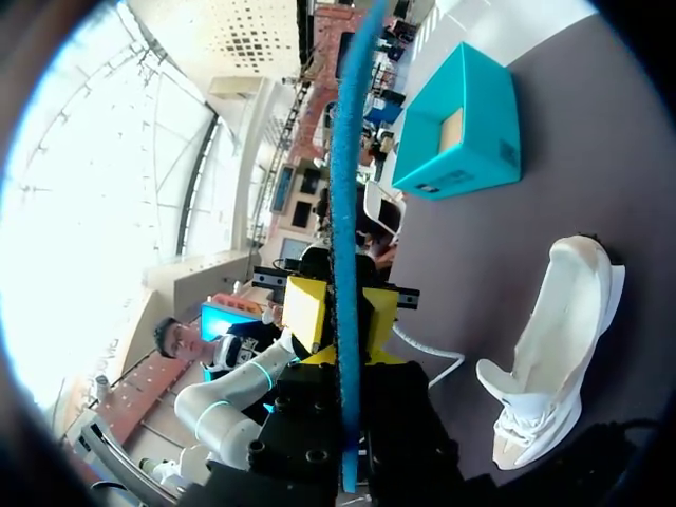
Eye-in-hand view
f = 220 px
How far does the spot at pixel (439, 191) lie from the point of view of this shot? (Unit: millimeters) About 528 millimeters from the camera.
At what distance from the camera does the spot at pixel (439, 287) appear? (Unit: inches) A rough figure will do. The depth is 21 inches.
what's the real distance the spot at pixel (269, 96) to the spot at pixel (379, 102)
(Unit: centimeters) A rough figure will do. Best guess: 450 centimeters.
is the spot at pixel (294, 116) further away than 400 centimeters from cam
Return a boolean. true
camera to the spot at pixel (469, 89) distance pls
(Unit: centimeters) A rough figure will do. It's roughly 26 centimeters from the lens.
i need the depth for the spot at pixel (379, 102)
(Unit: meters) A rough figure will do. Maybe 3.68 meters.
